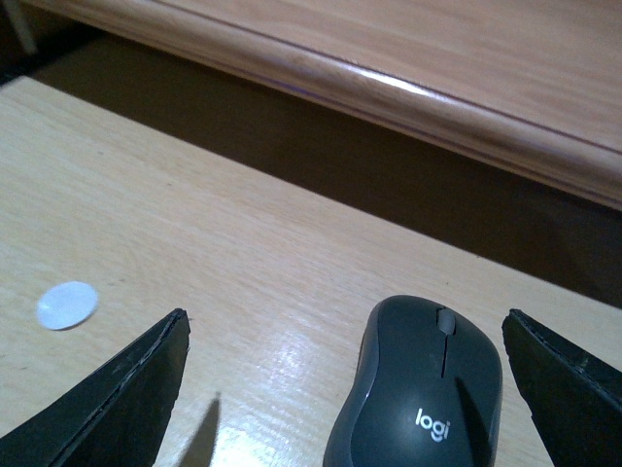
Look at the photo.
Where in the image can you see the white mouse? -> White mouse not found.
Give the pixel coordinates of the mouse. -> 418,390
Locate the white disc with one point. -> 67,305
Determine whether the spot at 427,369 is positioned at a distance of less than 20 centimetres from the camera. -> Yes.
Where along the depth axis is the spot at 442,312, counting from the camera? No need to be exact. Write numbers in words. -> Sixteen centimetres.
